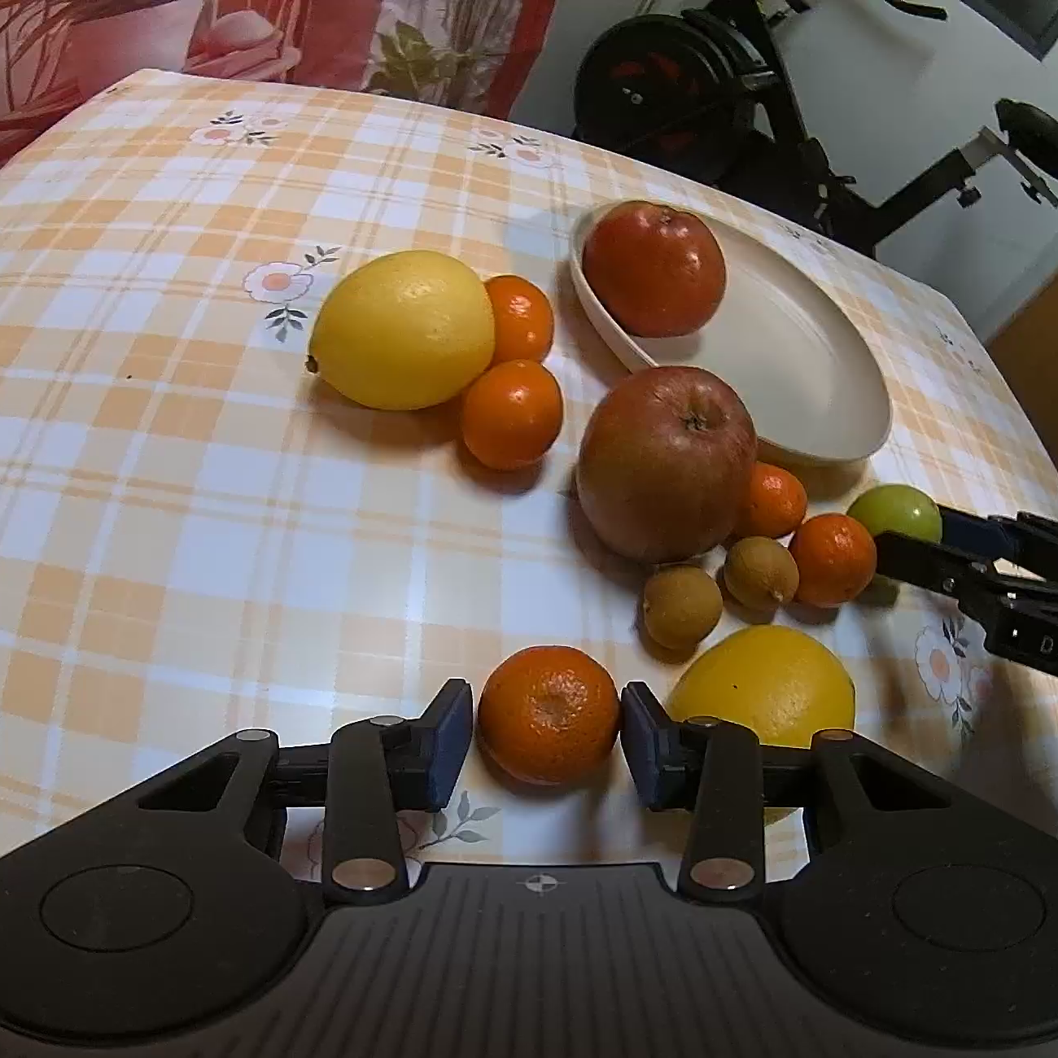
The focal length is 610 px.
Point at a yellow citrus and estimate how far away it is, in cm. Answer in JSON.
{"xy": [767, 684], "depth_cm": 15.0}
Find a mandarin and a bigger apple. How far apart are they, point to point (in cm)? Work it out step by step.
Mandarin: pixel (547, 712), depth ~ 14.0 cm
Bigger apple: pixel (665, 464), depth ~ 17.6 cm
Difference in the image plane ~ 7.3 cm
Depth difference = 17.6 - 14.0 = 3.6 cm
Straight-line distance = sqrt(difference in the image plane**2 + depth difference**2) = sqrt(7.3**2 + 3.6**2) = 8.1 cm
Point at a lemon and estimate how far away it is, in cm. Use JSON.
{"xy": [404, 331], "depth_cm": 17.8}
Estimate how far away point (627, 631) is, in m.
0.203
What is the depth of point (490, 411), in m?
0.196
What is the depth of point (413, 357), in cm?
18.3
